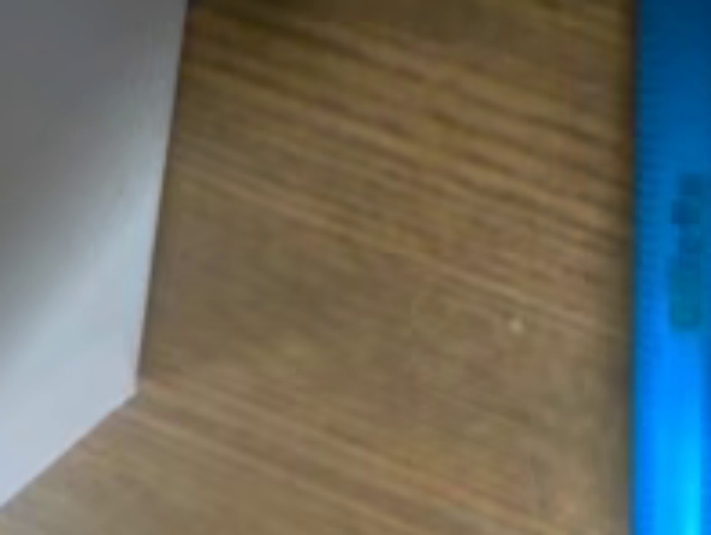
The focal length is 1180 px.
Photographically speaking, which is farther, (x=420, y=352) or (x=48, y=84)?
(x=420, y=352)

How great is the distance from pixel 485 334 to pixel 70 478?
0.210 ft

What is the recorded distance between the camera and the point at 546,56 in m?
0.119

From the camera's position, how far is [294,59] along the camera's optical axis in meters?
0.130

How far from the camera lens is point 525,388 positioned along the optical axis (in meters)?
0.134

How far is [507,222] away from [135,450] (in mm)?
61

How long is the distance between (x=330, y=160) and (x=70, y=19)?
35 mm

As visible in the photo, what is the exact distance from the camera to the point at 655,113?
11.2 cm

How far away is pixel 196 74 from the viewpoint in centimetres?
13.5

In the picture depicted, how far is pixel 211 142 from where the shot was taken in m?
0.138

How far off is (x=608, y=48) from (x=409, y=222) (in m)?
0.030

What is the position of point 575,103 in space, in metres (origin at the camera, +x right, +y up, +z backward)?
(0.023, 0.017, -0.120)

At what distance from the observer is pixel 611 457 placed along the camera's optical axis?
0.133 m

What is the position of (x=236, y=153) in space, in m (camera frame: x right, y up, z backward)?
(-0.013, 0.013, -0.137)

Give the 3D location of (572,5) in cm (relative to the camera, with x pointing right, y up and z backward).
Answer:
(2.2, 2.7, -11.6)

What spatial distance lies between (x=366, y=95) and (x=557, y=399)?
41 mm

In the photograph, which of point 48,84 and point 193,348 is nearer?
point 48,84

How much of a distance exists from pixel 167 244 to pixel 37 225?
31mm

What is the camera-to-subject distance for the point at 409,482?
0.145 meters

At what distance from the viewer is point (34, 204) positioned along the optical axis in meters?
0.113
